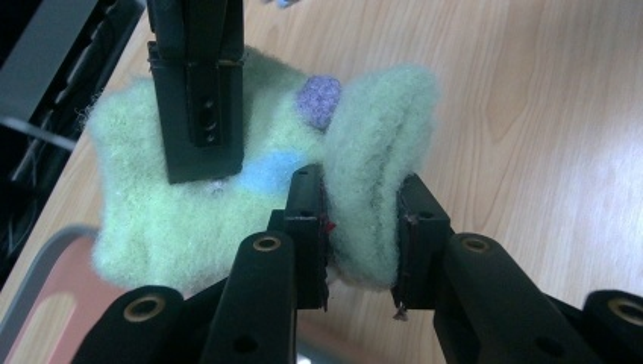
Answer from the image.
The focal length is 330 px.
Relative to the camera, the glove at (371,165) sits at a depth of 3.2in.
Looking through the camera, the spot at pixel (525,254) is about 7.2in away.
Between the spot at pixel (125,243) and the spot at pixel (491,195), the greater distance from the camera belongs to the spot at pixel (491,195).
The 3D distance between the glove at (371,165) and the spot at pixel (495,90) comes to 7.3in.
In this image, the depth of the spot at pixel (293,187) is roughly 3.4in.
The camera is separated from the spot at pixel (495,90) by 8.7in.
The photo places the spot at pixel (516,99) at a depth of 8.4in.
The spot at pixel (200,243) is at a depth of 3.7in.
